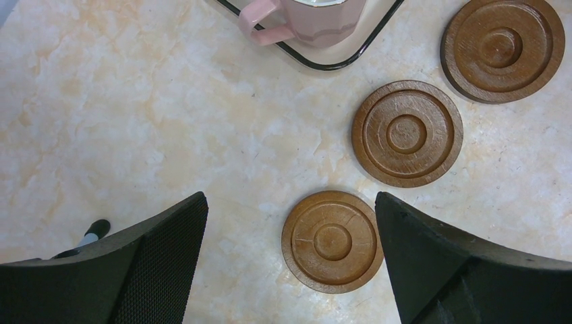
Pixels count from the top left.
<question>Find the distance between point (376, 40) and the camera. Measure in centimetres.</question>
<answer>about 30.5 centimetres</answer>
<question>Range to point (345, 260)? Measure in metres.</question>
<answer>about 0.309 metres</answer>
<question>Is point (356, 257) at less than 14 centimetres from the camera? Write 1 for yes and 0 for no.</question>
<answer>0</answer>
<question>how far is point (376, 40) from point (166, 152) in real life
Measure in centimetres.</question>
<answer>about 26.4 centimetres</answer>
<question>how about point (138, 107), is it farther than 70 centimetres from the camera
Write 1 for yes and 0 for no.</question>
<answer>0</answer>
